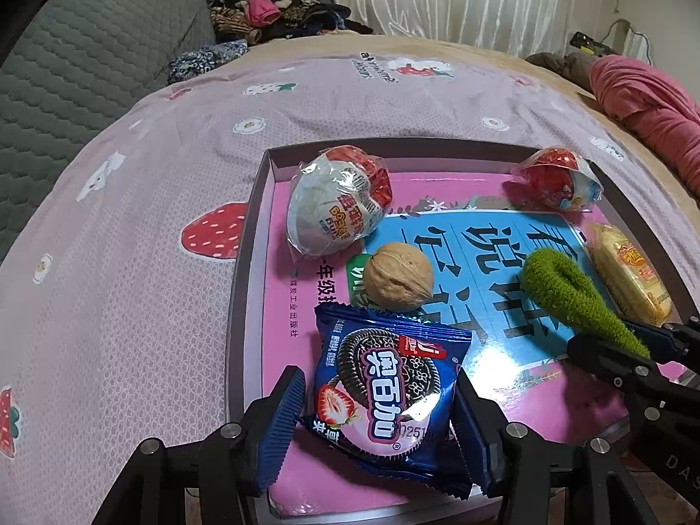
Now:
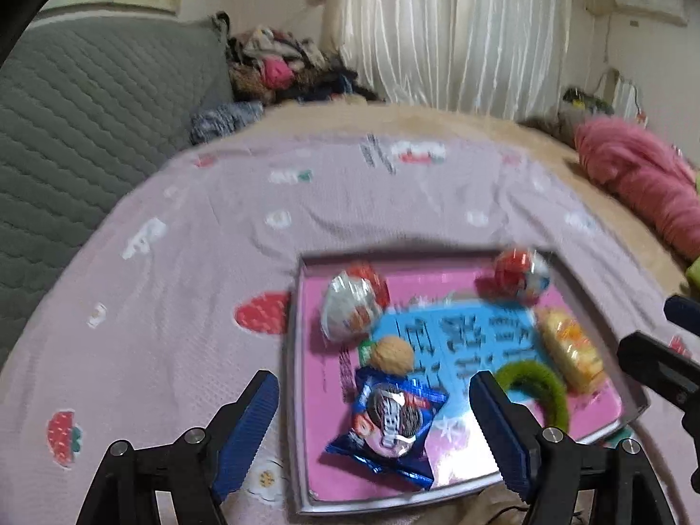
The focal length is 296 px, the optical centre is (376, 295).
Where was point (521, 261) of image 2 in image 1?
[566, 160]
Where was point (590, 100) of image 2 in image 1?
[599, 47]
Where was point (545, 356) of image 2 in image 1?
[600, 285]
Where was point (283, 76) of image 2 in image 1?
[268, 13]
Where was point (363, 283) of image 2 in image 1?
[352, 167]
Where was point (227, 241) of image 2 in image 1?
[187, 157]
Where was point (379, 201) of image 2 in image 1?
[375, 103]
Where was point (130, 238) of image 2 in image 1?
[88, 179]
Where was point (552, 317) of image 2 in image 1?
[607, 236]
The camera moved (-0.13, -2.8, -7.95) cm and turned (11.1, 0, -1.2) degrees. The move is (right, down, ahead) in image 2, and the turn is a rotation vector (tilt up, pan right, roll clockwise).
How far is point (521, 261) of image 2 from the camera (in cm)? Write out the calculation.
Same point in image 1: (566, 160)
Lens distortion: too large to triangulate
Depth ≈ 26.3 cm
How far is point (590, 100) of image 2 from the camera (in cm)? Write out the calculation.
Same point in image 1: (599, 47)
Lens distortion: too large to triangulate
Depth ≈ 186.0 cm
